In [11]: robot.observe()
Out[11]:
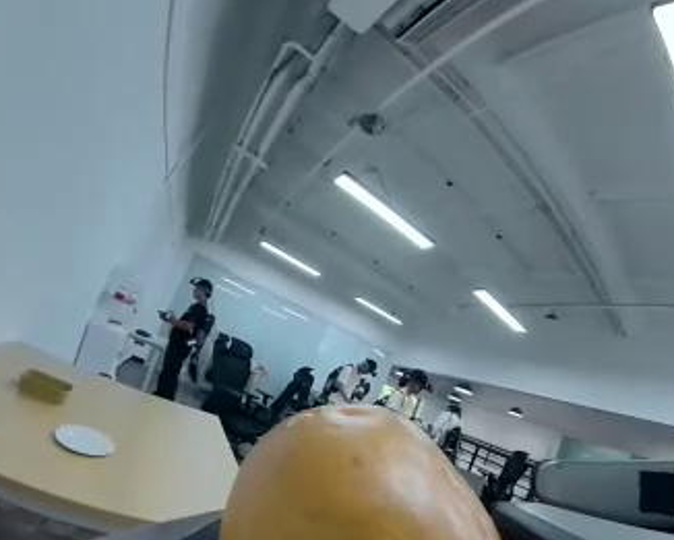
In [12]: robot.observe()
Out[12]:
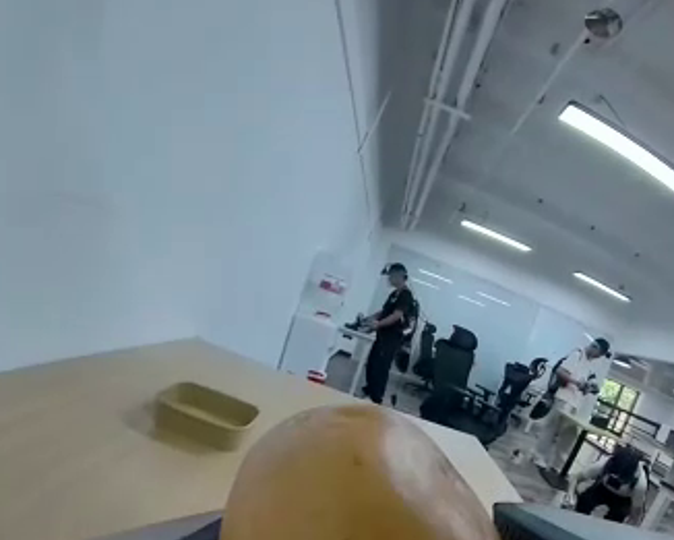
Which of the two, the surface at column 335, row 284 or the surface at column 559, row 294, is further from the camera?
the surface at column 559, row 294

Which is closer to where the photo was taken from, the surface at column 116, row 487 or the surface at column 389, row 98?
the surface at column 116, row 487

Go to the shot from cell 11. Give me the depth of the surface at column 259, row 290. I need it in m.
5.72 meters

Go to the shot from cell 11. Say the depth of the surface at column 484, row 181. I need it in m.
3.08 meters

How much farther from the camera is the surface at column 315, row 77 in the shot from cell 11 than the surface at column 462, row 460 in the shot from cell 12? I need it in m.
1.48 meters

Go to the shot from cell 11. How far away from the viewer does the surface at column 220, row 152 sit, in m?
4.03 meters

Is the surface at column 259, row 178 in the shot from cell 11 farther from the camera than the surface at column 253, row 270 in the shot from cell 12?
yep

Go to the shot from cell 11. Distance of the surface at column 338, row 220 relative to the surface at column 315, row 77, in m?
3.31 meters

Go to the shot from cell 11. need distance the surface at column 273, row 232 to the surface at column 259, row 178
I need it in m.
1.12 meters

